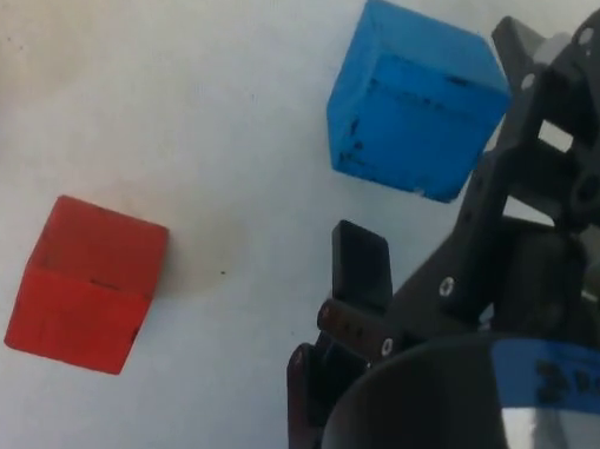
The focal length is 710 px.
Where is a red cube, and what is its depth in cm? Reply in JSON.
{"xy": [87, 285], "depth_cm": 28.3}
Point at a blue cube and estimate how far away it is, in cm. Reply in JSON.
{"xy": [415, 100], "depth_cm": 24.3}
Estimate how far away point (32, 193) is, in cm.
31.4
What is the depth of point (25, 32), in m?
0.271
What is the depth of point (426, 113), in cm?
24.6
